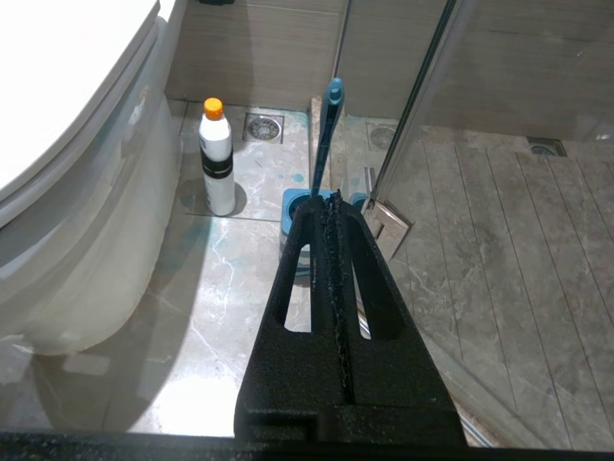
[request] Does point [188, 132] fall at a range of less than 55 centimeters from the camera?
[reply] No
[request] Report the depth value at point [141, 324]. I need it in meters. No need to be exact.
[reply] 0.75 meters
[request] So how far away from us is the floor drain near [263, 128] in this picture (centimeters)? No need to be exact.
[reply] 106 centimeters
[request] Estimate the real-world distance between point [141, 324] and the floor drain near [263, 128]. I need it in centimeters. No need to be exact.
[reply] 58 centimeters
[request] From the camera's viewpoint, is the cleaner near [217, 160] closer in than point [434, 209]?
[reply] No
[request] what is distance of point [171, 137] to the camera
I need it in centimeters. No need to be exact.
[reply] 88 centimeters
